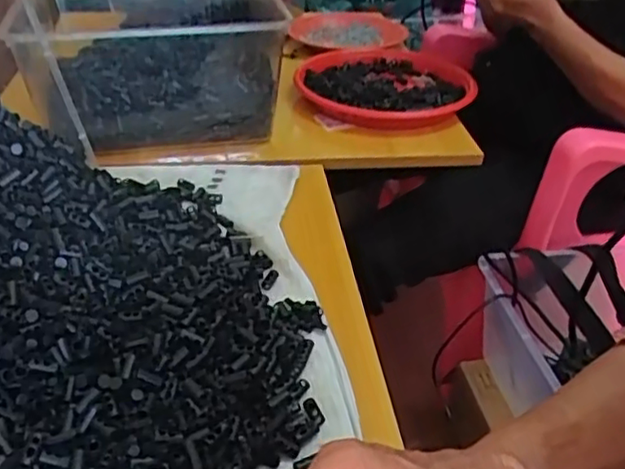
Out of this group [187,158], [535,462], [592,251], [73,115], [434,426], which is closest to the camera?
[535,462]

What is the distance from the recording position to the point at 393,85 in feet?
2.972

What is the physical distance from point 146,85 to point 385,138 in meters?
0.288

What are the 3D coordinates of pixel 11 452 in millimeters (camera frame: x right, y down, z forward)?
(-176, 127, 374)

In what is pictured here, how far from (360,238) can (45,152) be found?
43.9 centimetres

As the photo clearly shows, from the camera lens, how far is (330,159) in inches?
29.51

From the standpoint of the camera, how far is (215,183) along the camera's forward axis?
0.677m

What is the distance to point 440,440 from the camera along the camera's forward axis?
111.3 cm

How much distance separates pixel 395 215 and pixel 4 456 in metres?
0.627

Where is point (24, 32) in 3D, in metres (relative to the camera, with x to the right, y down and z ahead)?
(-0.274, -0.193, 0.611)

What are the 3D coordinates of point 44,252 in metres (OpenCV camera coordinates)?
(-0.203, 0.014, 0.484)

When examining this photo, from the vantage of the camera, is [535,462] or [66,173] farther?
[66,173]

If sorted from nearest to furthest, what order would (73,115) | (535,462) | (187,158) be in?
(535,462), (73,115), (187,158)

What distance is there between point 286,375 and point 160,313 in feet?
0.346

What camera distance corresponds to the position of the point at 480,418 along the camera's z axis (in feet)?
2.388

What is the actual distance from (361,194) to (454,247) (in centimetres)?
28.7

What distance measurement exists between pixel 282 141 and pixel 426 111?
0.606 ft

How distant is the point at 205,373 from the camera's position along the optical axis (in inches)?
17.40

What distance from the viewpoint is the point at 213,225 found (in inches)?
23.56

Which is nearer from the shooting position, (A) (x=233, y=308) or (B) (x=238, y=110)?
(A) (x=233, y=308)

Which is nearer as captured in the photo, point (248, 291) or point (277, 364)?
point (277, 364)

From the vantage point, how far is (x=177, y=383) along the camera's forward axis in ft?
1.404

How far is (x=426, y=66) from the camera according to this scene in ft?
3.149
